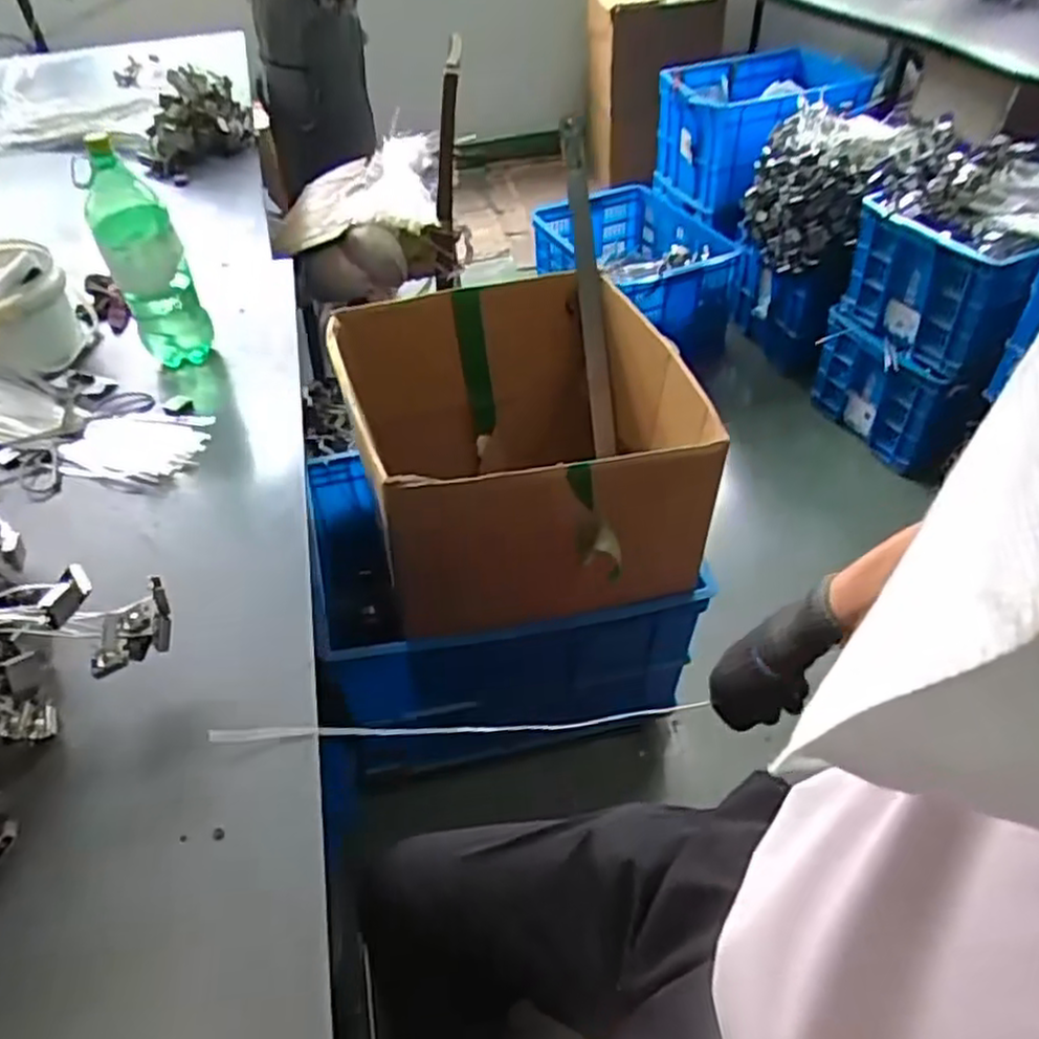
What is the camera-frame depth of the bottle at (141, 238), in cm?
104.3
